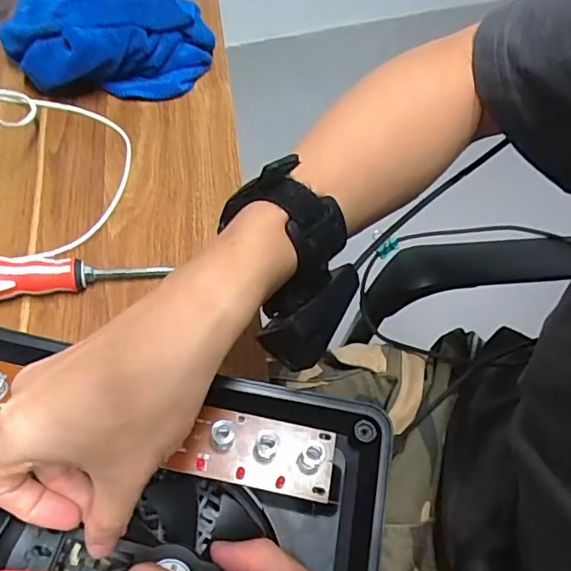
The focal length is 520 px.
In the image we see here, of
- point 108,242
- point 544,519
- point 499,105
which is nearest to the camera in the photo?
point 499,105

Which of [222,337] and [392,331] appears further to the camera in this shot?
[392,331]

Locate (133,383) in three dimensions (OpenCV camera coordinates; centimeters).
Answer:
(-6.3, 4.0, 20.9)

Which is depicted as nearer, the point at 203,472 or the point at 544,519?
the point at 203,472

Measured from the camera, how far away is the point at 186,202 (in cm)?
44.8

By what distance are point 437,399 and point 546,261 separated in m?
0.190

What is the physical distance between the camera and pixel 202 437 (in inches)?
11.40

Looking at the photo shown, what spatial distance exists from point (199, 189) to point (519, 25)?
26.0 cm

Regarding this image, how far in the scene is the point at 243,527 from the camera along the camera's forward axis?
0.283 meters

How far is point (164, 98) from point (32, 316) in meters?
0.258

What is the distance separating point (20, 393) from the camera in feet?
0.719

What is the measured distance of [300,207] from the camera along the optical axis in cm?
25.7

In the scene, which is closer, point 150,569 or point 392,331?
point 150,569

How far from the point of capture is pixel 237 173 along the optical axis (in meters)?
0.471

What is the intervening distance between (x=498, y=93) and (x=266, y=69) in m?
1.300

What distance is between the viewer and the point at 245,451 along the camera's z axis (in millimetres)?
287

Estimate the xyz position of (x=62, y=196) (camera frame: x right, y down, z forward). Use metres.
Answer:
(-0.192, -0.076, 0.440)

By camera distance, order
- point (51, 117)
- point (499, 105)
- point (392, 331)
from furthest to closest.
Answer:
point (392, 331)
point (51, 117)
point (499, 105)

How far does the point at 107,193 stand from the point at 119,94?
0.120m

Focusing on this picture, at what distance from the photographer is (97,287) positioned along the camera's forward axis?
1.290 feet

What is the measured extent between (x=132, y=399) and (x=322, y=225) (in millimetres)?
123

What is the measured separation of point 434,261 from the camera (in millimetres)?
557

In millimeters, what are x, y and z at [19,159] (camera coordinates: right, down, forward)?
(-240, -113, 459)
